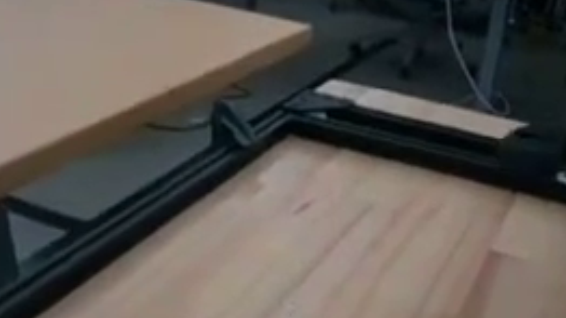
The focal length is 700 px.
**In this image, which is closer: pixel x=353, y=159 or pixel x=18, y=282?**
pixel x=18, y=282

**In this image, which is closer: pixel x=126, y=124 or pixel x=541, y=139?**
pixel x=541, y=139

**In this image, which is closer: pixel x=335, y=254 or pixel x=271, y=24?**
pixel x=335, y=254

